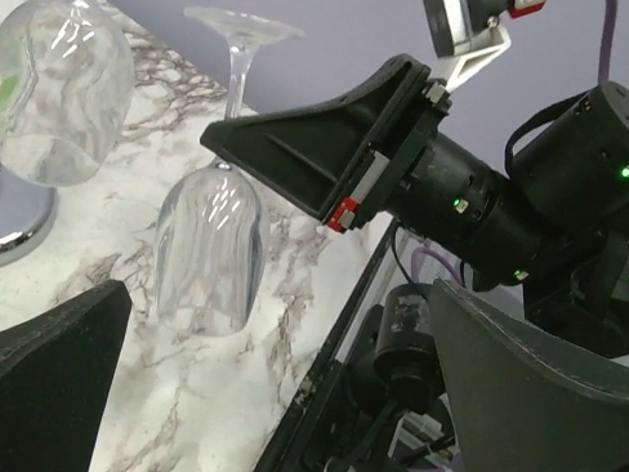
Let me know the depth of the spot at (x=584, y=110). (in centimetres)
That's 25.0 centimetres.

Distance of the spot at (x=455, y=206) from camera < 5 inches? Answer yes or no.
No

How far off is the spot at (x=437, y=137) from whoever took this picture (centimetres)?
I'd say 28.1 centimetres.

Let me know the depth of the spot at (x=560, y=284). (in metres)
Maybe 0.298 metres.

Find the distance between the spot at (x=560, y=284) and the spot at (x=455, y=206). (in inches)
About 3.1 inches, straight-line.

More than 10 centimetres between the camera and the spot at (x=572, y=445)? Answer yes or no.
No

